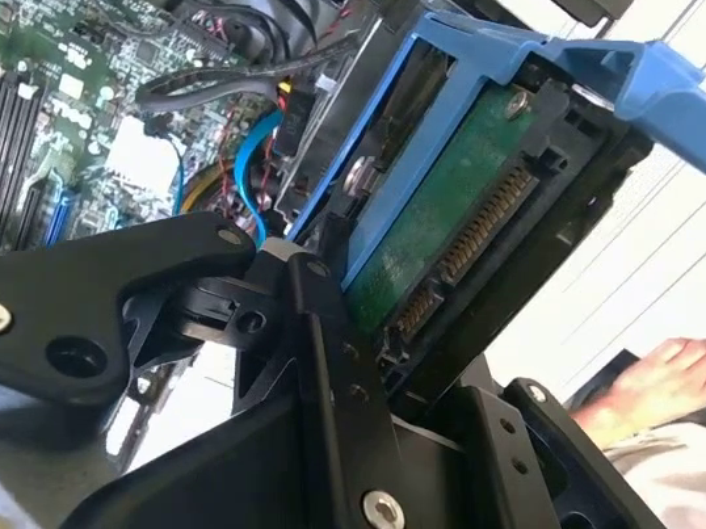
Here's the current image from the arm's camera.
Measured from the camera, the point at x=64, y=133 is 36.3 centimeters away.
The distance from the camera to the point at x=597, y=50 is 8.4 centimeters.
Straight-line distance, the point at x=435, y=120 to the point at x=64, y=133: 33.4 centimeters.
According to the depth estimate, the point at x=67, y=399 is 6.1 centimeters from the camera.
